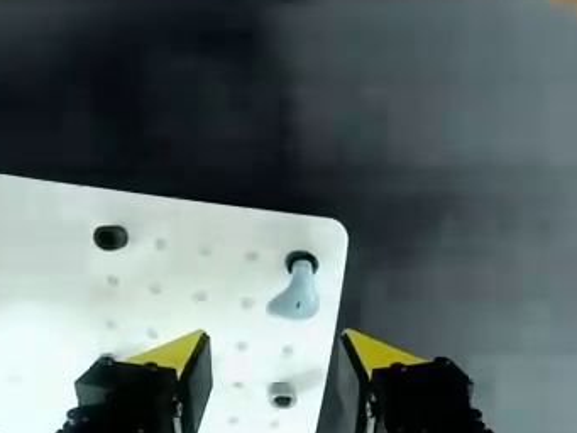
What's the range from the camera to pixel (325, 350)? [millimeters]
Measured from the camera, pixel (325, 350) is 152 millimeters away.
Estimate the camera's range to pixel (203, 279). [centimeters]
The distance from the camera to pixel (203, 279) is 14.6 centimeters.
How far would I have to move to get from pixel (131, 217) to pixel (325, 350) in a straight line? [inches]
Straight-line distance, pixel (131, 217) to pixel (325, 350): 4.1 inches.
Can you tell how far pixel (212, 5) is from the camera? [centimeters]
In this image, the depth of pixel (212, 5) is roughly 15.4 centimeters.
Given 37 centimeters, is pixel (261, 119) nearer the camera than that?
yes
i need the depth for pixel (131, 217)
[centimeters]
The estimated depth of pixel (131, 217) from the camera is 14.3 centimeters.
